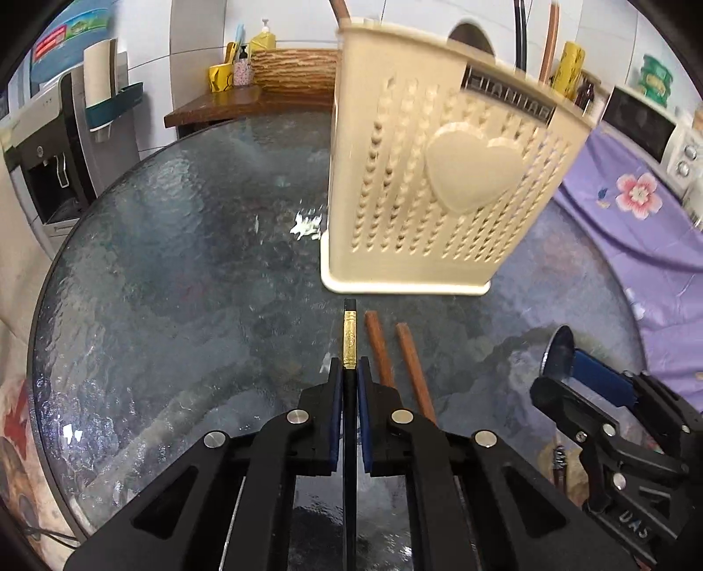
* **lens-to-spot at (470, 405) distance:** 5.6 inches.
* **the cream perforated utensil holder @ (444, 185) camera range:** 4.6 inches.
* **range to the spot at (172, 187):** 9.6 inches.
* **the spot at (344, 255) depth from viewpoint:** 6.2 inches.
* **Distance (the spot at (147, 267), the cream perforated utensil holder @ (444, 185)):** 8.6 inches.
